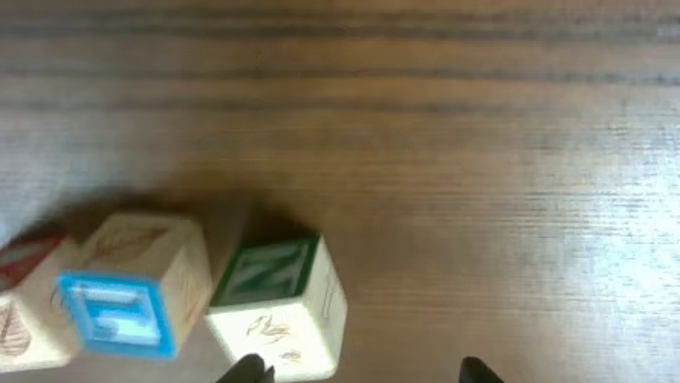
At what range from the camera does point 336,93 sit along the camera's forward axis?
13.4 cm

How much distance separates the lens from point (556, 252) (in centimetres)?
14.8

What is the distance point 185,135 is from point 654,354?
17.0cm

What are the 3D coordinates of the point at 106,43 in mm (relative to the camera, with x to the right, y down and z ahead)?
(-63, -40, 136)

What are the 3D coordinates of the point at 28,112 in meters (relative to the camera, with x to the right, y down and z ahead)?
(-0.092, -0.024, 0.150)

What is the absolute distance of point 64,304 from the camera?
157 millimetres

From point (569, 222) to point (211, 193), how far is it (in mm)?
108

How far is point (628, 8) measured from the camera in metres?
0.113

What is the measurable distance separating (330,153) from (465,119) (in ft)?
0.127

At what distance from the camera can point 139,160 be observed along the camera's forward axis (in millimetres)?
153

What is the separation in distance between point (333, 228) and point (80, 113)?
0.270ft

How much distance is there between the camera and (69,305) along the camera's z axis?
0.468ft

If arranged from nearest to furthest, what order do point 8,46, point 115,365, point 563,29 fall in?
1. point 563,29
2. point 8,46
3. point 115,365

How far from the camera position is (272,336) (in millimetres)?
141

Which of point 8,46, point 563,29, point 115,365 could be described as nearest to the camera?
point 563,29

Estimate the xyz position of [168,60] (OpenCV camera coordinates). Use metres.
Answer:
(-0.046, -0.035, 0.136)

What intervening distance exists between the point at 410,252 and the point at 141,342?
85 mm

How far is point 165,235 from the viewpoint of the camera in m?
0.154

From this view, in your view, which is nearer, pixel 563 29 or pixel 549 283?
pixel 563 29

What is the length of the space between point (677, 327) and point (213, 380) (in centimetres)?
17.2

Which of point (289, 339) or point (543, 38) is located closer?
point (543, 38)

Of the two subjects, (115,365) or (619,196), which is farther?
(115,365)

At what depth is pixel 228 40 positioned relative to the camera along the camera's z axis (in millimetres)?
131
